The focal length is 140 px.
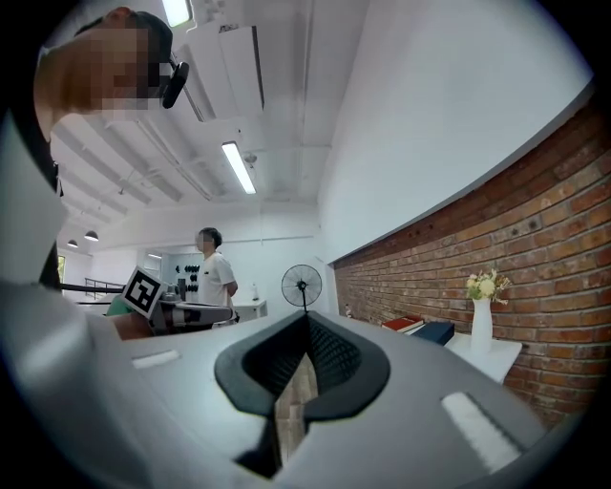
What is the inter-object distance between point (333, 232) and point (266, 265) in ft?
5.701

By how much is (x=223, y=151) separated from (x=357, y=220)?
1.960 metres

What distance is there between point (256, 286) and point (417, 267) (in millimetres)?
3061

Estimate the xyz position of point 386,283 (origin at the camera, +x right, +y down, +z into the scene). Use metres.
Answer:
(0.733, 0.398, 1.232)

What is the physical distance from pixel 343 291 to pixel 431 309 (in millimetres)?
1933

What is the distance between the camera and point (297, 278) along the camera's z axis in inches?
109.14

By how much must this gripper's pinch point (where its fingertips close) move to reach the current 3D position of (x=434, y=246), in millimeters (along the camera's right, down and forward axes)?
(766, -18, 593)

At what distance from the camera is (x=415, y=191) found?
665 millimetres

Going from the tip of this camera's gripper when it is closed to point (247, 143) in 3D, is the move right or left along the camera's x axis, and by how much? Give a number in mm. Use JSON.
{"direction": "left", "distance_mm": 1023}

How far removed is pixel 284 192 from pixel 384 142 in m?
2.901

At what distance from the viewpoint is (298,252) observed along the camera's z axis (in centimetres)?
331.7

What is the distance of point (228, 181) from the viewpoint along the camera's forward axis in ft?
10.029

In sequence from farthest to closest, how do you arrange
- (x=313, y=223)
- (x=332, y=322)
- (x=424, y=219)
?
(x=313, y=223) > (x=424, y=219) > (x=332, y=322)

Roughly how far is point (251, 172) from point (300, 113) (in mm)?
1534

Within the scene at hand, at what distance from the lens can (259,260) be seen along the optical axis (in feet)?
10.553

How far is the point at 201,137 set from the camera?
1759mm

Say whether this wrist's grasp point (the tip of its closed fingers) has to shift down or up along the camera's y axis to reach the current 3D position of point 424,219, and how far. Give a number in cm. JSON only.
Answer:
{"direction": "up", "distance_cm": 19.3}

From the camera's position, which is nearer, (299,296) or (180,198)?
(299,296)

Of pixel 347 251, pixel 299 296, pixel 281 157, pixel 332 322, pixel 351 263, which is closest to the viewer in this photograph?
pixel 332 322

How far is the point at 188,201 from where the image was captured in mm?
3472

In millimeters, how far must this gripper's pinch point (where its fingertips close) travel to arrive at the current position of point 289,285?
2789

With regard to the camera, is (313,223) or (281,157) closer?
(281,157)

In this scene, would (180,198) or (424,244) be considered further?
(180,198)

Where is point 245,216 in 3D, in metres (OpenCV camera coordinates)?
(-1.592, -0.630, 3.451)

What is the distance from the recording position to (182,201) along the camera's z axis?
345.4 cm

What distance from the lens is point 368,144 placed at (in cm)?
104.1

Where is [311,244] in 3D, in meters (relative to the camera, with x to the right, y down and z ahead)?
(0.076, 0.092, 3.380)
